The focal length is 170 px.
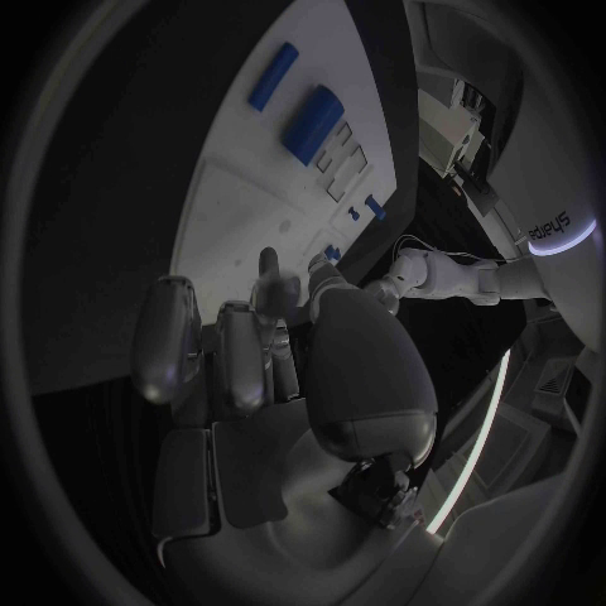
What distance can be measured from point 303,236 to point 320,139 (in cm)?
15.2

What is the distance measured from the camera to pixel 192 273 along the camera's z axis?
0.17m

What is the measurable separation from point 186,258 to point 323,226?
22.3 centimetres

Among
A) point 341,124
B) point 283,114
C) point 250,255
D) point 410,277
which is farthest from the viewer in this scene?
point 410,277

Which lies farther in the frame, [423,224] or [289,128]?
[423,224]

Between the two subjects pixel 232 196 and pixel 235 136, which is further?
pixel 232 196

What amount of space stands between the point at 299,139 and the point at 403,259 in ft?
1.14

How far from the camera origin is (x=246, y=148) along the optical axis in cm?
12.8

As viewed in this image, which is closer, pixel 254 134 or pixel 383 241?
pixel 254 134

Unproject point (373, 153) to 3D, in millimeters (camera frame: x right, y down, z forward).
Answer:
(119, -194, 219)

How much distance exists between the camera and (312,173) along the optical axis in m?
0.19

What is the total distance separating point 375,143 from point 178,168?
0.873 ft

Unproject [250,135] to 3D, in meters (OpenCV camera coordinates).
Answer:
(-0.044, -0.120, 0.121)

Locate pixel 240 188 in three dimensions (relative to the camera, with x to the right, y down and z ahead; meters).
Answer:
(-0.056, -0.087, 0.142)

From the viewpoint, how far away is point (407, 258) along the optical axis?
0.36 meters

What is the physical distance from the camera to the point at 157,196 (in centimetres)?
10.8

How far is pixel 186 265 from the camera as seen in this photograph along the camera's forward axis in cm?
15.9

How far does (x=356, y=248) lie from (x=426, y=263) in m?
0.20

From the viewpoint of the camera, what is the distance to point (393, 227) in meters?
0.54

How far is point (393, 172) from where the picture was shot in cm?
28.7

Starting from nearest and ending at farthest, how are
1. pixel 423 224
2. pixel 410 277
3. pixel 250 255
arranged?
pixel 250 255
pixel 410 277
pixel 423 224

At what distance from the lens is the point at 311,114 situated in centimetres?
11.4

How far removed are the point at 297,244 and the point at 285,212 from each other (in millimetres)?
81
